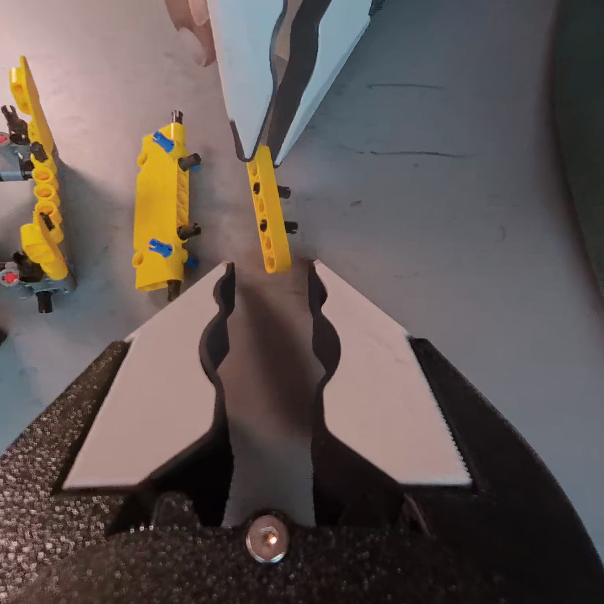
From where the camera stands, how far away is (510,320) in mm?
155

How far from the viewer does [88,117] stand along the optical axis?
7.01 inches

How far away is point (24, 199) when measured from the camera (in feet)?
0.547

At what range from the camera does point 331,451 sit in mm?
72

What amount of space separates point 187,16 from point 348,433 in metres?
0.160

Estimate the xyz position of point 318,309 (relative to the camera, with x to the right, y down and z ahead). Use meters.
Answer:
(0.005, 0.003, 0.129)

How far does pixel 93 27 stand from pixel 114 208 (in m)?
0.110

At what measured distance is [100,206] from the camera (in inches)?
6.54

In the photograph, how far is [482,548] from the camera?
0.056m

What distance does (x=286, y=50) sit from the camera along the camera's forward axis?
0.189 meters

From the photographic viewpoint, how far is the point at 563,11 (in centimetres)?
18.8

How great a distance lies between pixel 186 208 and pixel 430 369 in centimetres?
11.7

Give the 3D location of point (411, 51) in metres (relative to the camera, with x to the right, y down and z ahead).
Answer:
(0.053, -0.124, 0.188)

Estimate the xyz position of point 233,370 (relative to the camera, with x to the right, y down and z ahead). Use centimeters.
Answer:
(-2.9, 2.8, 14.9)

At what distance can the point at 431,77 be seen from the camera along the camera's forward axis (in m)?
0.184
